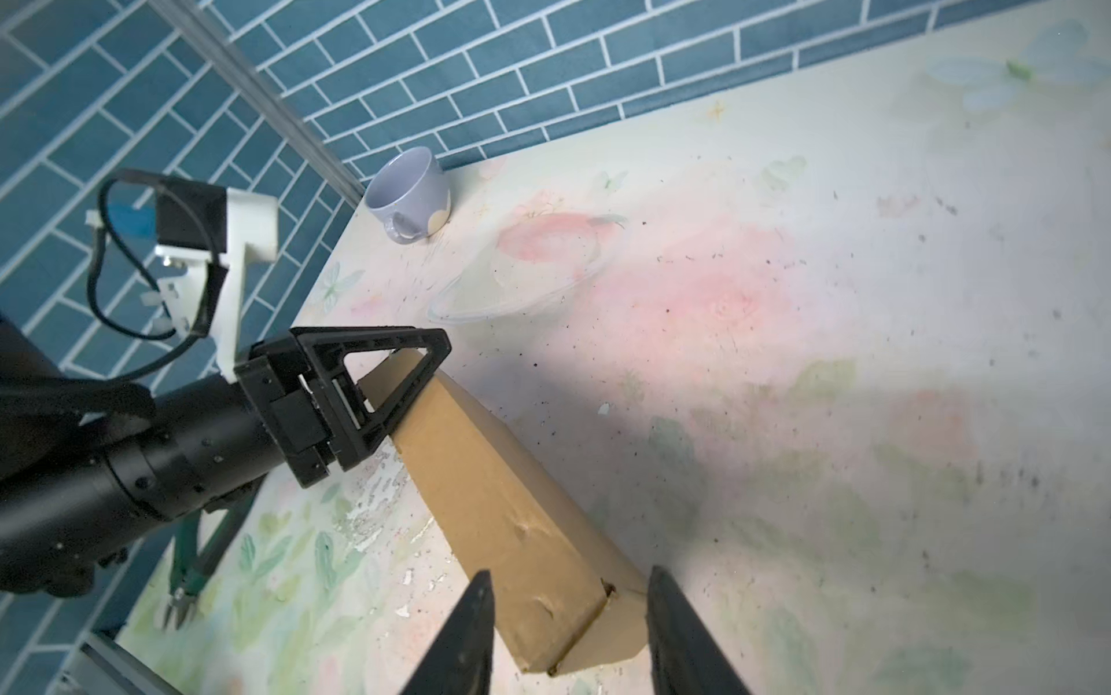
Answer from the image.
Operator: Considering only the image's vertical axis, to reach the lavender mug, which way does the box @ (569, 587) need to move?
Robot: Up
Operator: Looking at this image, is the lavender mug narrow enough for a gripper whose fingers open to 2 inches? True or false?
Robot: False
Operator: Depth check: is the lavender mug closer to or farther from the camera than the box @ (569, 587) is? Answer closer or farther.
Robot: Farther
